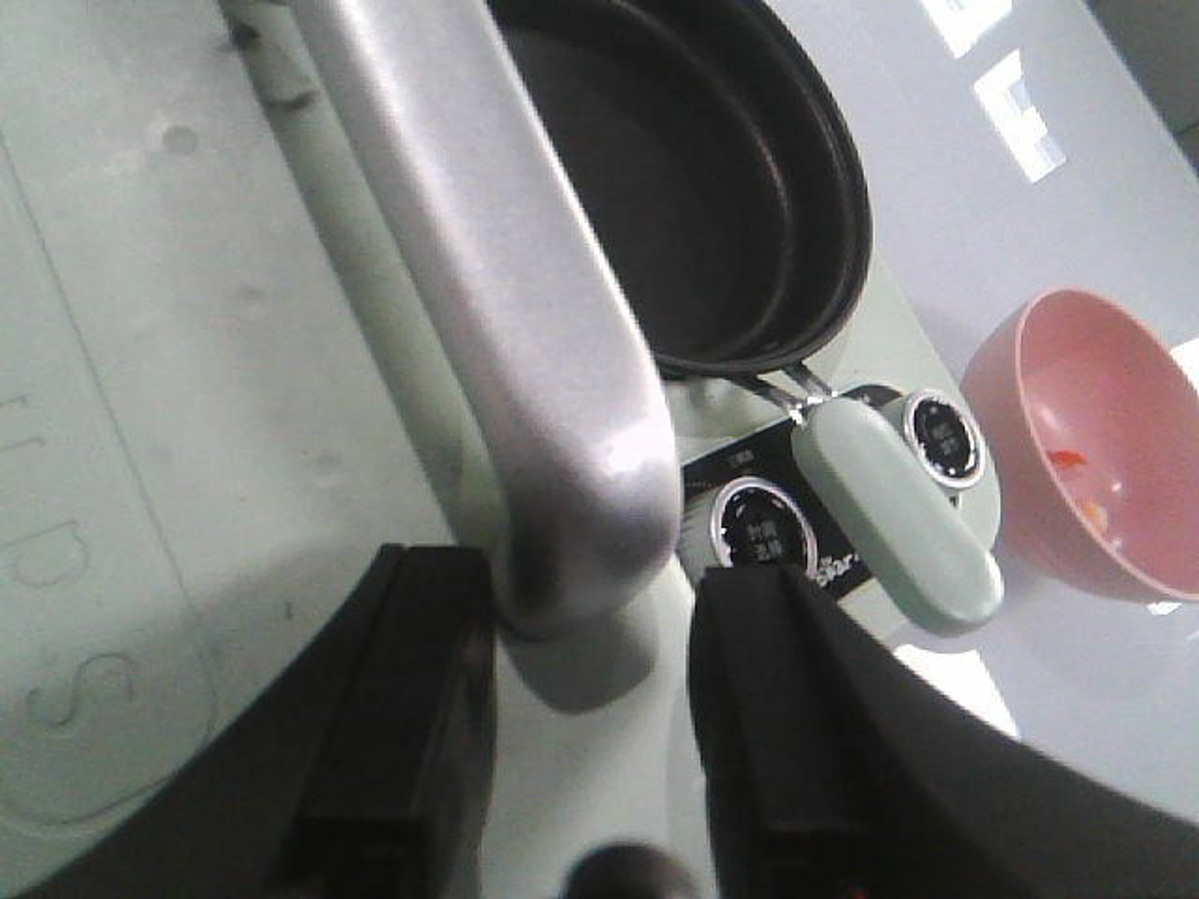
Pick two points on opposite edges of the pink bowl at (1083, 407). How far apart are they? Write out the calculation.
Real size ≈ 12.3 cm
Edges: (1080, 291), (1080, 587)
Size in pixels = 587 − 291 = 296 px
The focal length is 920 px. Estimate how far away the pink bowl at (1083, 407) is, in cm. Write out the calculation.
Depth = focal length × real size ÷ size in pixels = 920 × 12.3 ÷ 296 = 38.2 cm
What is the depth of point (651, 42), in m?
0.31
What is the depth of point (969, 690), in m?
0.35
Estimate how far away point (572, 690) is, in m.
0.14
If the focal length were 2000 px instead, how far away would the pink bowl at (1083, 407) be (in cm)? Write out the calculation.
Depth = focal length × real size ÷ size in pixels = 2000 × 12.3 ÷ 296 = 83.1 cm
